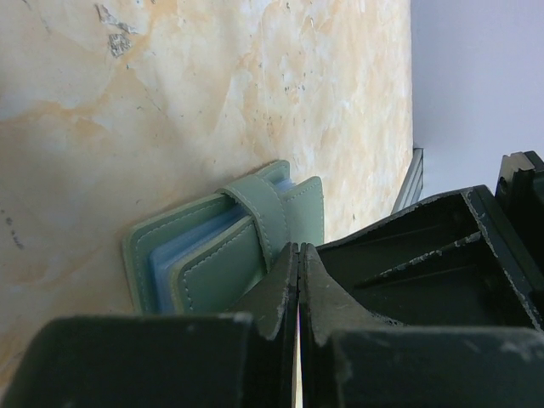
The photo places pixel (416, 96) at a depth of 57.2 cm.
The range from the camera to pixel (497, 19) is 46.8 cm.
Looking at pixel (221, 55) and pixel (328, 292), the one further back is pixel (221, 55).
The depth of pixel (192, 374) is 3.1 cm.
